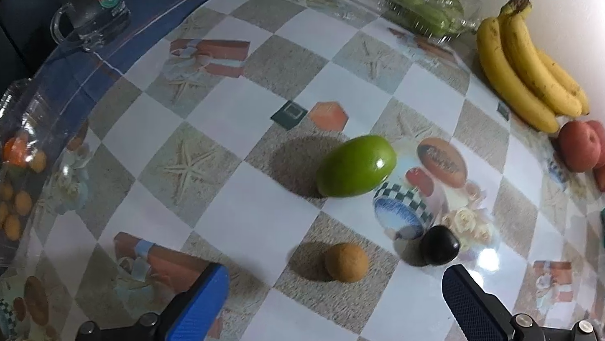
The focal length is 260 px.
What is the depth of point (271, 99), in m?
0.20
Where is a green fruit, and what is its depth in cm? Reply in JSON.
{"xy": [356, 166], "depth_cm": 15.8}
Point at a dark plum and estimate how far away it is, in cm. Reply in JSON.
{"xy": [440, 245], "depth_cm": 16.6}
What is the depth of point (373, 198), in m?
0.19
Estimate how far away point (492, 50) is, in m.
0.23
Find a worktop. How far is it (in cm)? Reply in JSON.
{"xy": [254, 104], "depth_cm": 19.6}
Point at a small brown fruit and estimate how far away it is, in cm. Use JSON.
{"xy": [347, 262], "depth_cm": 14.8}
